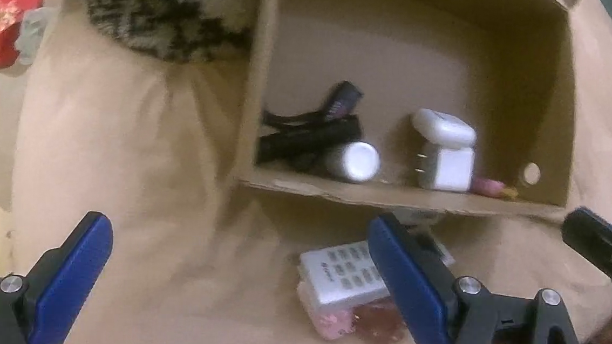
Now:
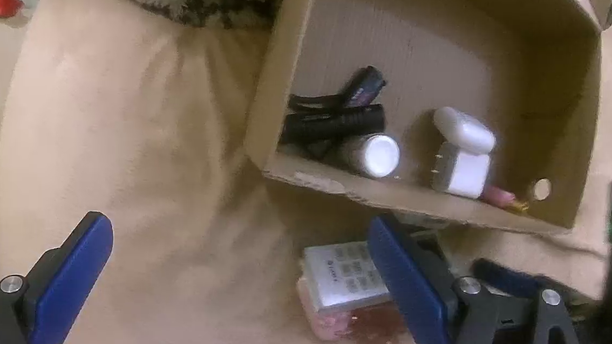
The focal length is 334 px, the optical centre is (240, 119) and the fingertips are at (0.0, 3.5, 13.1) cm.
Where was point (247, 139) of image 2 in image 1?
[237, 161]
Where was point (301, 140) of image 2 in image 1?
[286, 156]
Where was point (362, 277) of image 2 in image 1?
[356, 275]
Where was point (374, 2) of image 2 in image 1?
[342, 21]
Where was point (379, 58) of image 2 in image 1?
[353, 72]
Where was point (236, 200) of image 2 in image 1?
[232, 216]
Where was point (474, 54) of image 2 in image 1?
[445, 56]
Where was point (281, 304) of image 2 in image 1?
[283, 308]
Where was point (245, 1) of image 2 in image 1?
[223, 35]
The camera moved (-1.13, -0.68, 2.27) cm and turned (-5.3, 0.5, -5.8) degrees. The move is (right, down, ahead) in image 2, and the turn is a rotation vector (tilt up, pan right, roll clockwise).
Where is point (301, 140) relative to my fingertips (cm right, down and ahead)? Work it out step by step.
Same point in image 1: (286, 156)
Lens distortion: small
With the camera's turn undone = (286, 156) rotated by (5.3, -0.5, 5.8) degrees = (280, 129)
Shift in x = 280 - 301 = -21 px
Pixels from centre = 280 - 240 = 40 px
Depth = (focal length * move right - pixels from centre * move ahead) / shift = (334 * (-1.13) - 40 * 2.27) / (-21) = (-377.42 - 90.8) / (-21) = -468.22 / (-21) = 22.3 cm
Right of the camera = (x - centre x) * depth / focal length = (301 - 240) * 22.3 / 334 = 4.1 cm
Down from the camera = (y - centre y) * depth / focal length = (140 - 119) * 22.3 / 334 = 1.4 cm
From the fingertips = (right, down, depth) - fingertips = (4.1, 1.4, 22.3) - (0.0, 3.5, 13.1) = (4.1, -2.1, 9.2) cm
Between the fingers? no
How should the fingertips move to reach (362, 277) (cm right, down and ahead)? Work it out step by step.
Same point in image 1: (356, 275)
Lens distortion: too large to triangulate
Estimated depth ~ 18.2 cm
Right of the camera ~ 7.7 cm
Down from the camera ~ 10.0 cm
From the fingertips = (right, down, depth) - fingertips = (7.7, 10.0, 18.2) - (0.0, 3.5, 13.1) = (7.7, 6.5, 5.1) cm
Between the fingers? no
